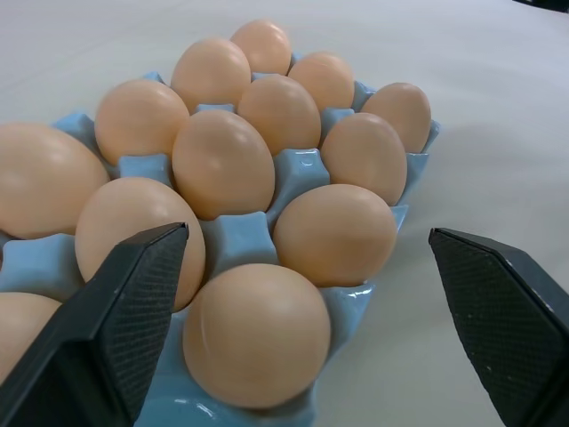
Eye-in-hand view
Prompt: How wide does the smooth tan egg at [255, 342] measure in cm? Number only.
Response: 4.1

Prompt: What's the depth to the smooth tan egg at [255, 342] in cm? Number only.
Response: 8.7

